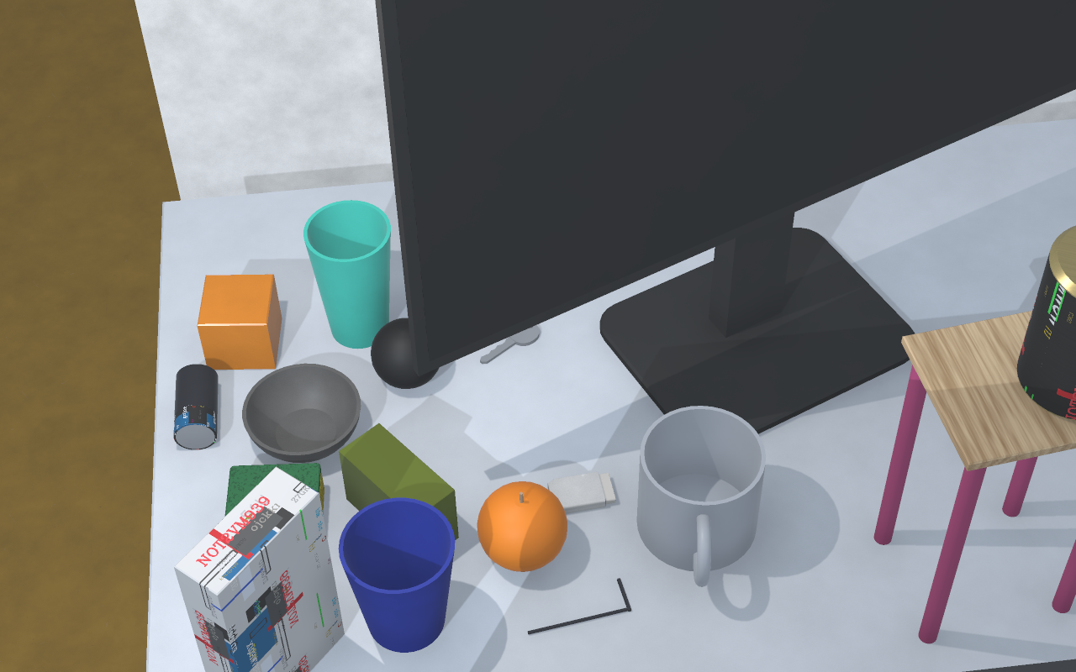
(1) From this photo, how wide is the mug located at 699,472?
Solution: About 0.09 metres, judging by the image.
(2) Estimate how far the monitor located at 681,165 lies from the mug located at 699,472 in the physical scene.
Solution: About 0.25 metres.
(3) Tell me which of the box located at 264,583 and the mug located at 699,472 is more distant from the lens.
Solution: The mug is farther.
(4) How far does the monitor located at 681,165 lie from the point of view of this shot?
Solution: It's roughly 1.23 metres from the lens.
